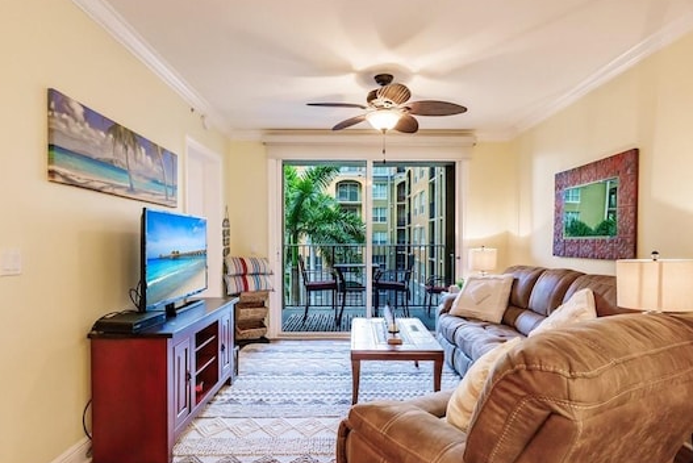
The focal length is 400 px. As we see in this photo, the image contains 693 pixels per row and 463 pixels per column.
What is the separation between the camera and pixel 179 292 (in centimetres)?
283

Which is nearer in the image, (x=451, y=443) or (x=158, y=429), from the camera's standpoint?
(x=451, y=443)

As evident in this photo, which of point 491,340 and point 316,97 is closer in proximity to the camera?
point 491,340

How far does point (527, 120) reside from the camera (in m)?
4.56

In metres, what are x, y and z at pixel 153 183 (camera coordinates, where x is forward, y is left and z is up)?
(2.90, 1.40, 0.34)

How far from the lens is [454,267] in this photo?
205 inches

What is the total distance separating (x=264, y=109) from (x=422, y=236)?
3187 millimetres

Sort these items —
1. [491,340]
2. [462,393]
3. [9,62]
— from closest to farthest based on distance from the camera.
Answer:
[462,393] → [9,62] → [491,340]

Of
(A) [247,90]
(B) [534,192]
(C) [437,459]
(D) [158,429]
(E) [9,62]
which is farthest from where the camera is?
(B) [534,192]

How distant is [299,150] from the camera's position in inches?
194

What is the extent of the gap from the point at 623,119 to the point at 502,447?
301cm

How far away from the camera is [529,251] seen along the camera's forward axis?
15.3 ft

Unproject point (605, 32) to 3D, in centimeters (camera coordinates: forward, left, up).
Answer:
(268, -164, 126)

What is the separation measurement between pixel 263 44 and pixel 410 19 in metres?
0.98

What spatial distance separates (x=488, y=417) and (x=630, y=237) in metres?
2.62

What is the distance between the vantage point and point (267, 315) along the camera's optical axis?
4837 mm

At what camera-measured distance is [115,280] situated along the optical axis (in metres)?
2.46

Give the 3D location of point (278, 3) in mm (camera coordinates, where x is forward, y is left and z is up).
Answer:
(2308, 384, 1266)

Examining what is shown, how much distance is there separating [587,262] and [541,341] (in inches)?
117

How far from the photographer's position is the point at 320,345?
464 cm

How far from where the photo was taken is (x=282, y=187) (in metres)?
5.06

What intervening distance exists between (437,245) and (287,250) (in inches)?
84.5

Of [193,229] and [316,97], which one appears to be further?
[316,97]
